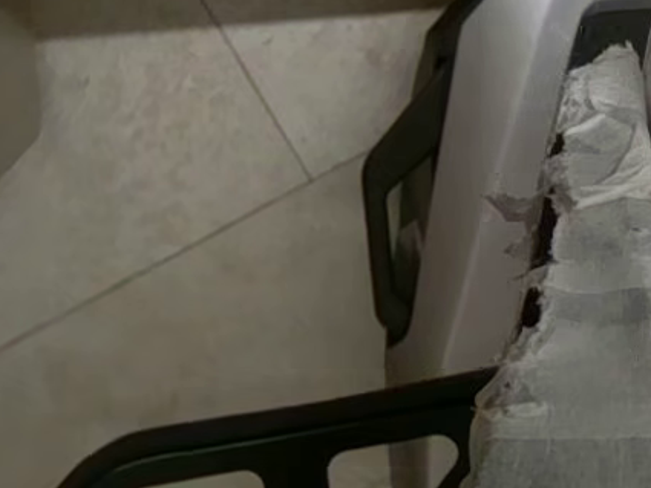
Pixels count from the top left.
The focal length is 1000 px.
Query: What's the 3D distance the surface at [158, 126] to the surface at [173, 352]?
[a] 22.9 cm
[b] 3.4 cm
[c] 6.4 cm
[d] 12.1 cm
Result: a
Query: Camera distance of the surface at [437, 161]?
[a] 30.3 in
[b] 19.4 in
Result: a
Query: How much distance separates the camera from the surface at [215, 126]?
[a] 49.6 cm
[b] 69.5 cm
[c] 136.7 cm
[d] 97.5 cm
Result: d
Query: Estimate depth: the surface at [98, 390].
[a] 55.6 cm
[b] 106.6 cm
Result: b
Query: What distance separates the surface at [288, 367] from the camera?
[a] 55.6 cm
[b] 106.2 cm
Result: b
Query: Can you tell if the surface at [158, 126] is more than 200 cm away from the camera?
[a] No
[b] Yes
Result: a
